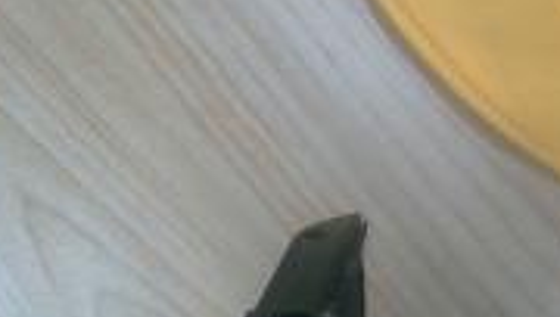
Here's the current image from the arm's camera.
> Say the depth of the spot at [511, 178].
184 mm
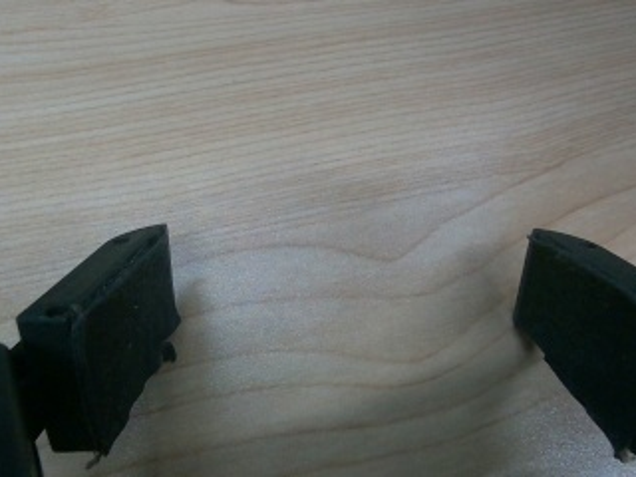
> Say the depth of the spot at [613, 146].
149 mm
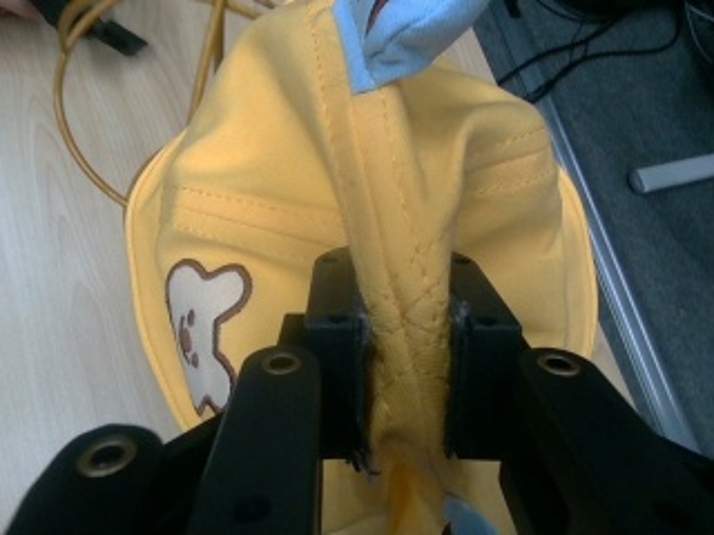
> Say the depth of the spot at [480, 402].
83 mm
